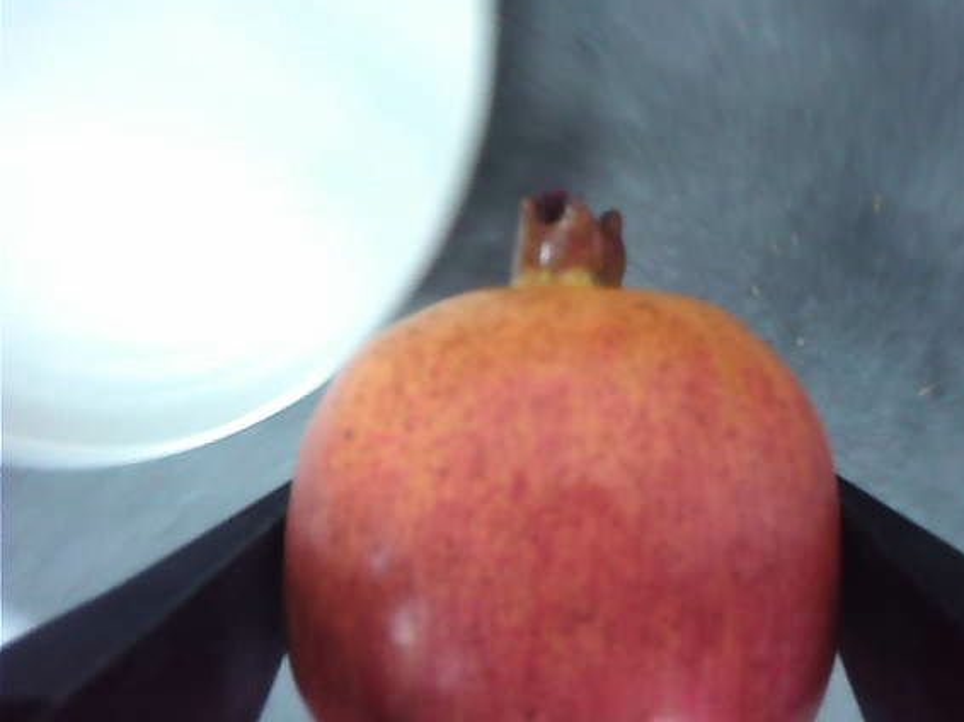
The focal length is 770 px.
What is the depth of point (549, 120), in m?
0.178
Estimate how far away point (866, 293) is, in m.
0.180
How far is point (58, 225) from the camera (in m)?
0.189
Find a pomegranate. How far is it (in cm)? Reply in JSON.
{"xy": [566, 516], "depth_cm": 7.7}
